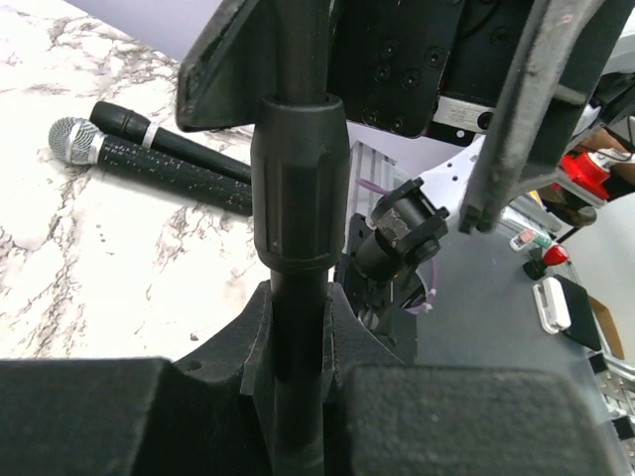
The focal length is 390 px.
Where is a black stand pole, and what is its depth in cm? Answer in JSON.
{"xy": [301, 134], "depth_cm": 8.3}
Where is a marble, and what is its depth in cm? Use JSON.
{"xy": [120, 268], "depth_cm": 38.7}
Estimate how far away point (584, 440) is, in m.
0.030
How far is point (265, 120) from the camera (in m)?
0.085
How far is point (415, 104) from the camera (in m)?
0.132
